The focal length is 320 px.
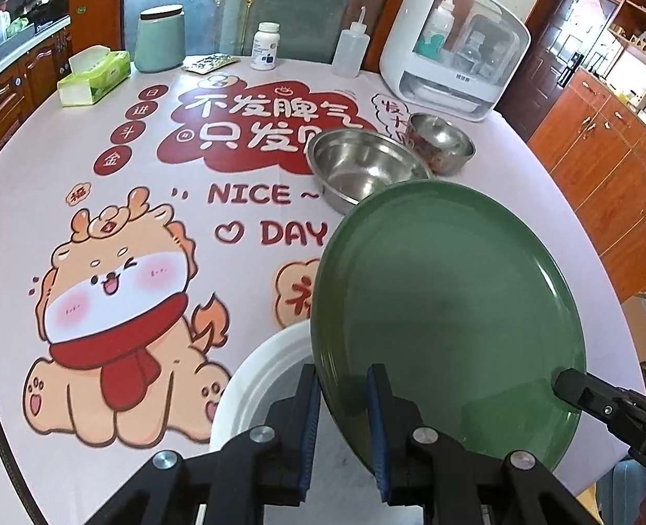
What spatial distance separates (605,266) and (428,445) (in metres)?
2.064

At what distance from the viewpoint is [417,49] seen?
0.507 metres

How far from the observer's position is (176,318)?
0.826ft

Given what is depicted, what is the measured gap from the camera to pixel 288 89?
52.8 cm

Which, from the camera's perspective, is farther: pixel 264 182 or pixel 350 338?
pixel 264 182

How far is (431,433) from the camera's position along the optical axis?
0.236ft

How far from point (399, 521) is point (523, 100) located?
336.3cm

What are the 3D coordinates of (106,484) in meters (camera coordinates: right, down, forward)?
(-0.172, 0.163, 0.157)

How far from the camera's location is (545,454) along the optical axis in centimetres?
11.8

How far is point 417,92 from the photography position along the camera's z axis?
57.7cm

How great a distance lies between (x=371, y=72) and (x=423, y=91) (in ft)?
0.548

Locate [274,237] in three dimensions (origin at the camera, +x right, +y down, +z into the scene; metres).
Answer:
(-0.049, -0.026, 0.322)

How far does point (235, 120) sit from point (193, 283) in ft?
0.929

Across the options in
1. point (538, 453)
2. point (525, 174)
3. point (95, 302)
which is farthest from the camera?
point (525, 174)

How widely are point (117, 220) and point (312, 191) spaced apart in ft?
0.747

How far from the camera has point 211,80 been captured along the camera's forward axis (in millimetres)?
507

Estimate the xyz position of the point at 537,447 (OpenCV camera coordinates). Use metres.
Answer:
(0.117, 0.098, 0.122)

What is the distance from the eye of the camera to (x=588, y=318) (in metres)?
0.367

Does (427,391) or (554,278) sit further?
(554,278)

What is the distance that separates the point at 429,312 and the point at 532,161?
27.83 inches

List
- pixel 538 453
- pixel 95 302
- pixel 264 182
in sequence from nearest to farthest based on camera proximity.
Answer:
pixel 538 453 → pixel 95 302 → pixel 264 182

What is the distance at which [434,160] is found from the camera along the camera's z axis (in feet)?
1.377

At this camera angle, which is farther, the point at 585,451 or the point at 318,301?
the point at 585,451
